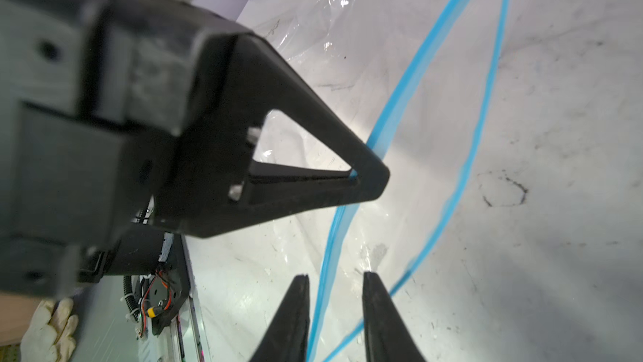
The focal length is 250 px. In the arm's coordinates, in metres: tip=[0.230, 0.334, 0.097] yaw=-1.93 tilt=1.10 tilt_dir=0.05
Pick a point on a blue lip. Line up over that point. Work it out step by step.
Blue lip: pixel (320, 297)
Going straight down, the gripper lands at: (410, 284)
Gap right in the picture ≈ -0.066 m
Gap up in the picture ≈ -0.008 m
Picture right, in the arm's axes = (cos(yaw), sin(yaw)) = (cos(-1.93), sin(-1.93)) = (-0.352, -0.936)
Picture up, in the arm's axes = (-sin(yaw), cos(yaw)) = (0.936, -0.352)
Move = gap right * picture right + gap up * picture up = -0.066 * (-0.352, -0.936) + (-0.008) * (0.936, -0.352) = (0.016, 0.065) m
Goal = tip + move = (0.230, 0.334) + (0.016, 0.065) = (0.246, 0.399) m
Length of the move = sqrt(0.016^2 + 0.065^2) = 0.067 m
Already lined up (within 0.02 m)? 0.067 >= 0.02, so no
